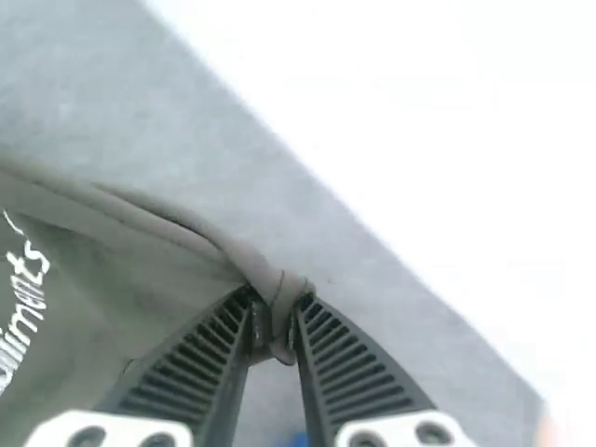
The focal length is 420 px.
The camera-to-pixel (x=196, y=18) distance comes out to 43 cm.
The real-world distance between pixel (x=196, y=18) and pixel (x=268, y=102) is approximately 11 cm.
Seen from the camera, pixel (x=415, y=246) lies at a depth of 48 cm.
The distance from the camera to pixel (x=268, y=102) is 45 cm.
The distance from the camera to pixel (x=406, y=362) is 45 cm.
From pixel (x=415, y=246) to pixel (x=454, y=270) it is 5 cm.
